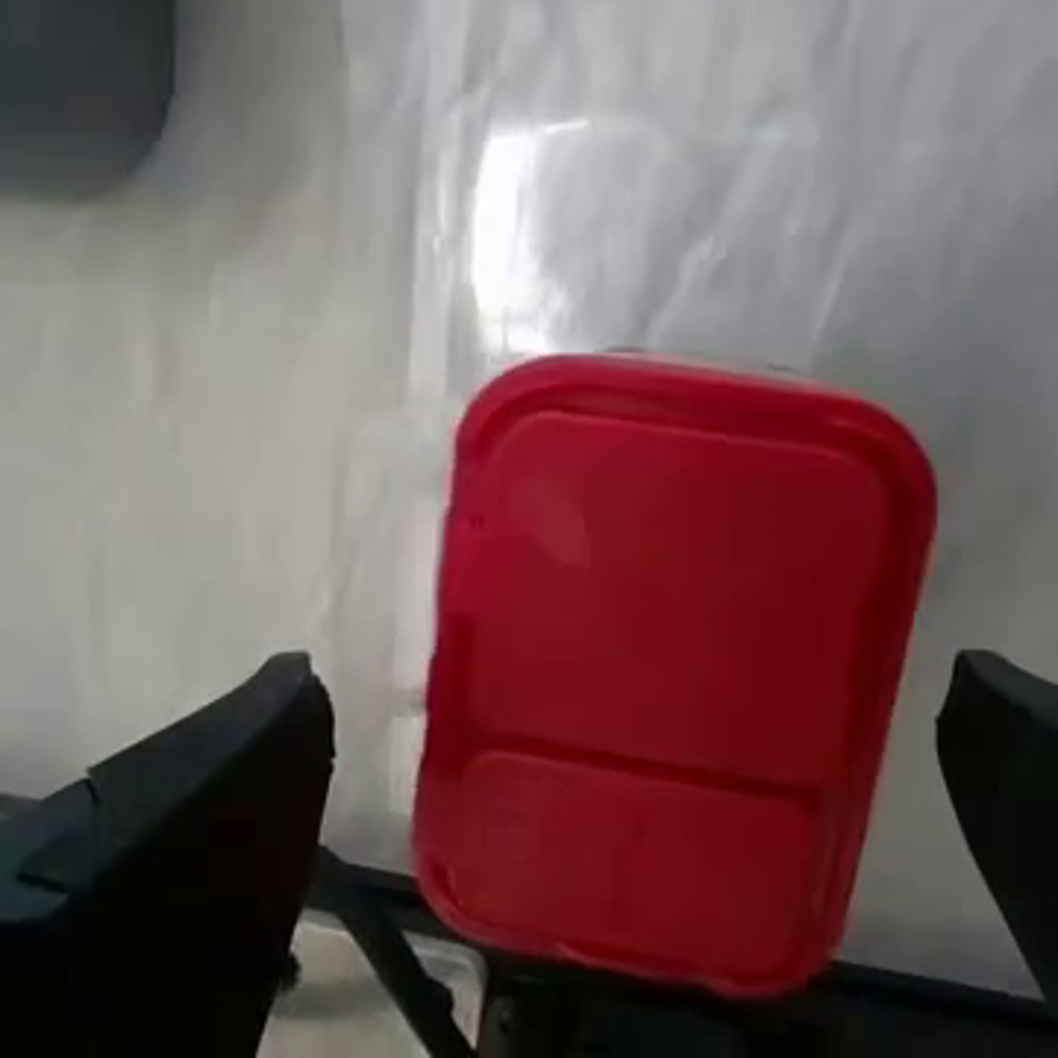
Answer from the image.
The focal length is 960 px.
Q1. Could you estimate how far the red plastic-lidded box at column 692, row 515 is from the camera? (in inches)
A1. 3.8 in

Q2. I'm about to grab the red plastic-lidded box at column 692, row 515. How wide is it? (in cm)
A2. 4.9 cm

